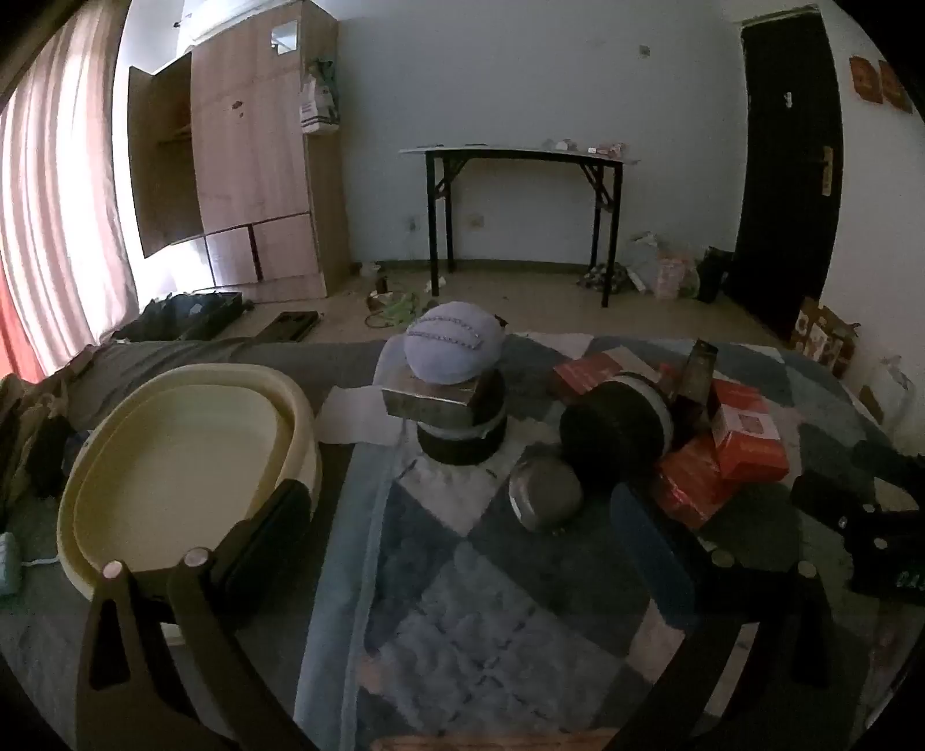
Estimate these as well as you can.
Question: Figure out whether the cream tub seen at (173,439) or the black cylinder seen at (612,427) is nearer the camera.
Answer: The black cylinder.

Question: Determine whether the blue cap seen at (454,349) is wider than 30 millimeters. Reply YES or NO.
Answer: YES.

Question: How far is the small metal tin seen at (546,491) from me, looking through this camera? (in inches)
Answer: Around 7.8 inches.

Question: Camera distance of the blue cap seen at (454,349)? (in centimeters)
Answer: Around 19.5 centimeters.

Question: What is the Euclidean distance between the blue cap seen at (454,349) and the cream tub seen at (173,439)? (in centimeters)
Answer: Around 29.1 centimeters.

